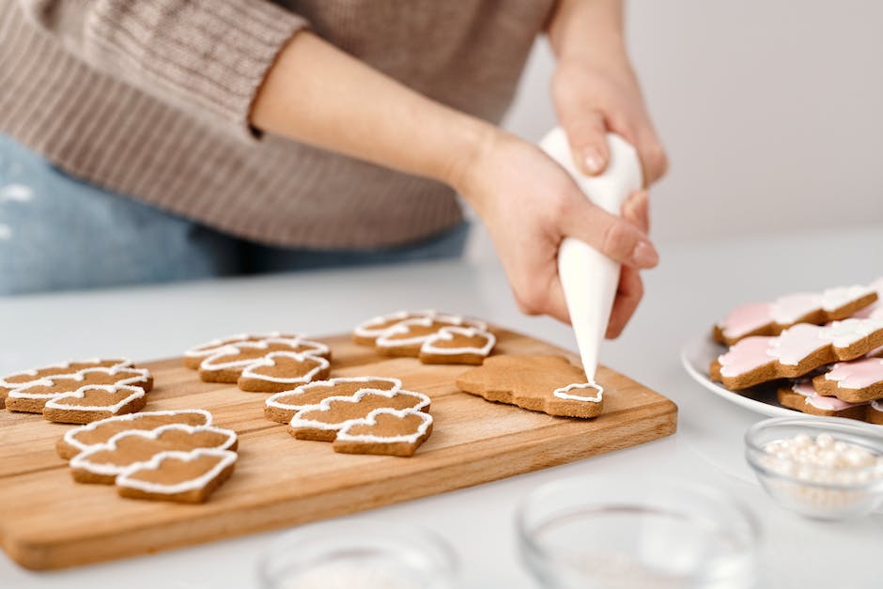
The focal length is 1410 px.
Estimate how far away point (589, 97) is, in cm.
102.3
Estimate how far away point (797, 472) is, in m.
0.72
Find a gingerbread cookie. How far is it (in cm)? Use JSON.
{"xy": [145, 448], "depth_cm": 75.6}
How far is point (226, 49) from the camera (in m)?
0.98
